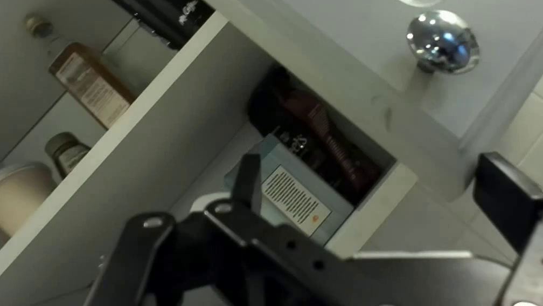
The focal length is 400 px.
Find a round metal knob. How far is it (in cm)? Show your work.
Position in the image: (442, 43)
Edges: (429, 12), (455, 73)
Apparent size = √((455 − 429)² + (73 − 12)²) = 66 px
True size ≈ 2.9 cm
Depth = focal length × true size / apparent size = 400 × 2.9 / 66 = 17.6 cm
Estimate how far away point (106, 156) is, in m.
0.39
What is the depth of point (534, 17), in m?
0.20
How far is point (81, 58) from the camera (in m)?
0.49
